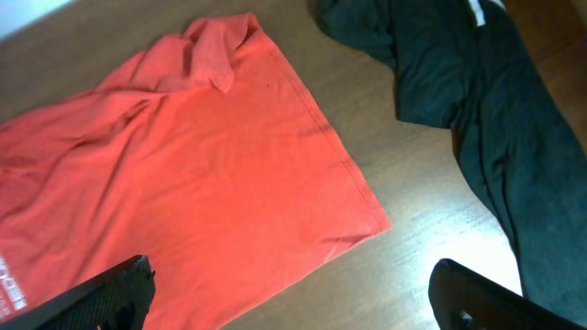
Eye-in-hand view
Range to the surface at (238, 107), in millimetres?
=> The surface at (238, 107) has a depth from the camera of 434 mm.
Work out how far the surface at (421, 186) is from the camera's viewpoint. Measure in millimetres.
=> The z-distance from the camera to the surface at (421, 186) is 430 mm.
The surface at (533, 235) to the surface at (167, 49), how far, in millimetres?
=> The Euclidean distance from the surface at (533, 235) to the surface at (167, 49) measures 595 mm.
